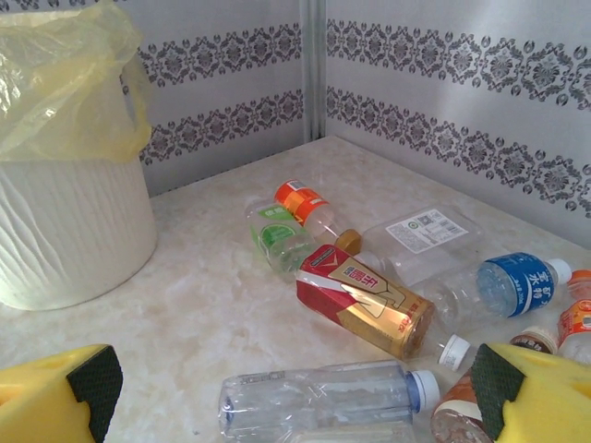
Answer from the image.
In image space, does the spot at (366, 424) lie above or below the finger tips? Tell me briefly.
The spot at (366, 424) appears below the finger tips in the camera image.
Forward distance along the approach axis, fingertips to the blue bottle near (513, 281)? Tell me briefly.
24.1 centimeters.
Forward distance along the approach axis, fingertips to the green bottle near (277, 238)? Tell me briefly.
33.2 centimeters.
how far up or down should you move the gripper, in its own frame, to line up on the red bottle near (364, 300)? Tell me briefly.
Move 15.0 centimeters down.
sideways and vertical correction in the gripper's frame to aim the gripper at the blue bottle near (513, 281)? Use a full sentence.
Move the gripper 22.6 centimeters to the right and 14.3 centimeters down.
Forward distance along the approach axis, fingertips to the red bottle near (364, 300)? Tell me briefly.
22.1 centimeters.
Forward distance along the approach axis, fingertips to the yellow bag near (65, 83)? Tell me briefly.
27.3 centimeters.
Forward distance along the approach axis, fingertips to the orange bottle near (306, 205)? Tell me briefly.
40.3 centimeters.
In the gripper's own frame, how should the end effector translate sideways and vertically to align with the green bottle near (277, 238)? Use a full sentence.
Move the gripper 2.2 centimeters to the left and 13.9 centimeters down.
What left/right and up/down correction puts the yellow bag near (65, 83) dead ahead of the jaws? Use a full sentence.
20.3 centimeters to the left and 4.7 centimeters up should do it.
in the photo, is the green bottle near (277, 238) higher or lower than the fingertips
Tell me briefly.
The green bottle near (277, 238) is higher in the photo.
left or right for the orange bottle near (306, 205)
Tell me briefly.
Looks like right.
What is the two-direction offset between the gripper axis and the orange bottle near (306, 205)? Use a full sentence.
Move the gripper 1.6 centimeters to the right and 12.4 centimeters down.
